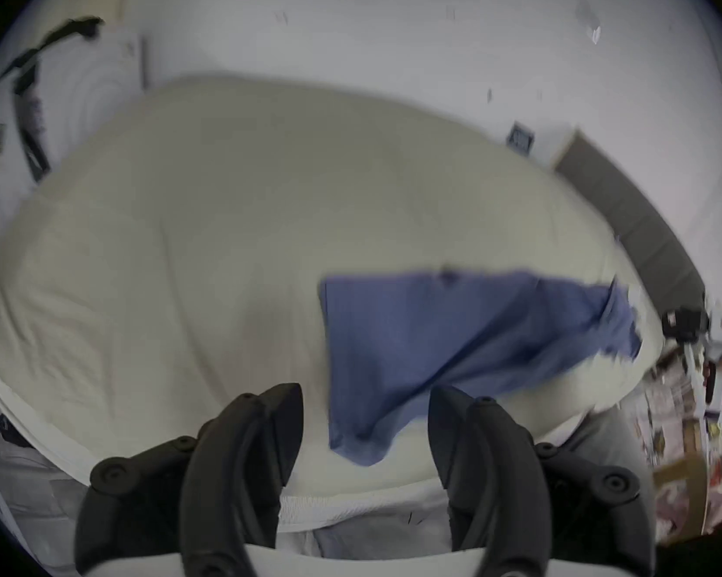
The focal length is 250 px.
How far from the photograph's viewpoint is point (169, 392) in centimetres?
15.4

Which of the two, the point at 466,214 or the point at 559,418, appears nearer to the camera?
the point at 559,418

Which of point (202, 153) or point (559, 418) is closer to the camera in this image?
point (559, 418)

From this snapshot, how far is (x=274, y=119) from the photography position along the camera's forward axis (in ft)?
1.453

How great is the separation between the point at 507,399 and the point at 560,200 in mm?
904

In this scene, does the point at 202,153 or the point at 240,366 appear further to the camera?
the point at 202,153

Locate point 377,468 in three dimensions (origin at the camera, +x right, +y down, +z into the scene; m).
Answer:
(0.012, 0.147, 0.167)

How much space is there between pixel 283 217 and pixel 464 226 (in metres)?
0.285

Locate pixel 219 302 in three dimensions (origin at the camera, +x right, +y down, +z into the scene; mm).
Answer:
(-133, 14, 210)

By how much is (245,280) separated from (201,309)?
0.172 ft

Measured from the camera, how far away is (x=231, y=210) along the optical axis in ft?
0.894

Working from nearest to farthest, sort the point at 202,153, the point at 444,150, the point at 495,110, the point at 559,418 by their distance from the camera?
the point at 559,418 → the point at 202,153 → the point at 444,150 → the point at 495,110

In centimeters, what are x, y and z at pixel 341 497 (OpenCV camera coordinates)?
(-1.6, 16.2, 14.7)

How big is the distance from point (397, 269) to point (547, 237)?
0.465 m

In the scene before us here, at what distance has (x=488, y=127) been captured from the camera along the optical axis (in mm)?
973

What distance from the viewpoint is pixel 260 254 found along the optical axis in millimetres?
250

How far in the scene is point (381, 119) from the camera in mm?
589

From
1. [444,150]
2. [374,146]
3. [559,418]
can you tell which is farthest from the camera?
[444,150]

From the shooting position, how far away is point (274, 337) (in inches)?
8.21

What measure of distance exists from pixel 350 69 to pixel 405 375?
44.55 inches

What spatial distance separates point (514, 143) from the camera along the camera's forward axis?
3.384 ft

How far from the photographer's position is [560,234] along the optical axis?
0.526m

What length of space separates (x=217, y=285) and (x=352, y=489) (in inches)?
8.61
